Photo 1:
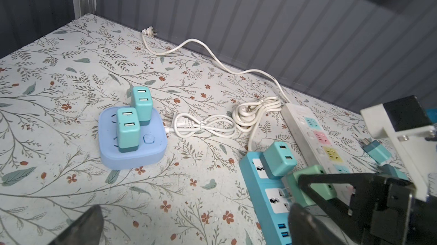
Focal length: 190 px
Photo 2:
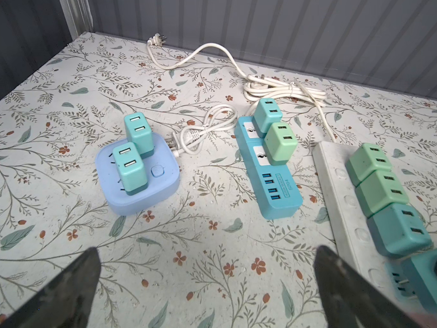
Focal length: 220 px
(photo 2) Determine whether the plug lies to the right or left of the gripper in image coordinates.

Left

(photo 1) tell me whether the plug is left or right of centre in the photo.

Left

